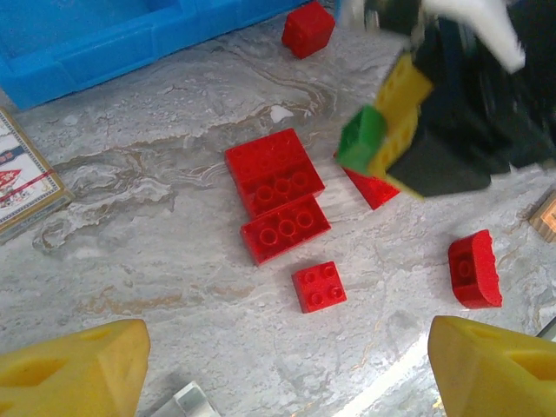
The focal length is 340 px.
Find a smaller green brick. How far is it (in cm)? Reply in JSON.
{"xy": [363, 134], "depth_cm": 21.7}
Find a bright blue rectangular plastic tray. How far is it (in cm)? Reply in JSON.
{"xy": [62, 47], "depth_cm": 23.9}
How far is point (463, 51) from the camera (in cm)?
15.8
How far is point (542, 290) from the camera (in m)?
0.313
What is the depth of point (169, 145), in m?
0.291
